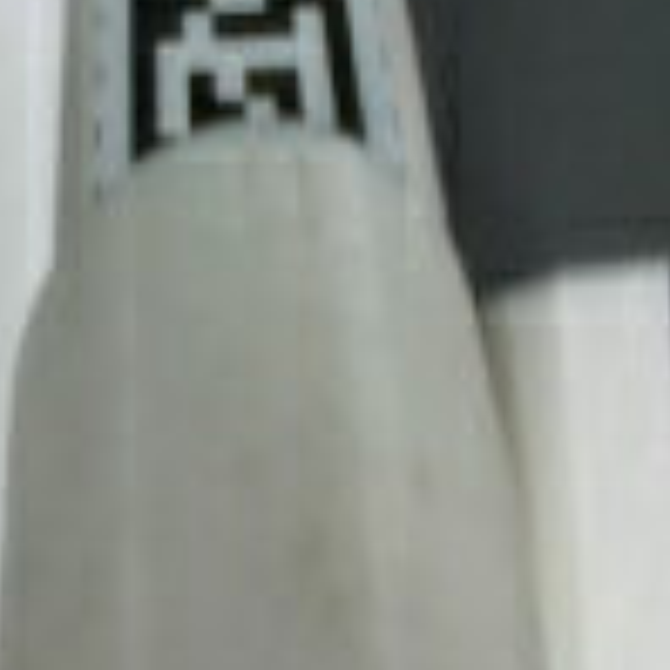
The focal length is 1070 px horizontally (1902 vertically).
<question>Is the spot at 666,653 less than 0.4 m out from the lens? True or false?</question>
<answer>true</answer>
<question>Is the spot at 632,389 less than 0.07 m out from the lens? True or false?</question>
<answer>false</answer>
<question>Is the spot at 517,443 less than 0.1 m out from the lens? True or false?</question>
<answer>false</answer>
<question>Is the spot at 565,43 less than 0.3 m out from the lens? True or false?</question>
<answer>true</answer>
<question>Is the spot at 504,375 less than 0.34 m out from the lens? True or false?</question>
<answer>true</answer>
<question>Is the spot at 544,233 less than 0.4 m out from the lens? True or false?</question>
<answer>true</answer>
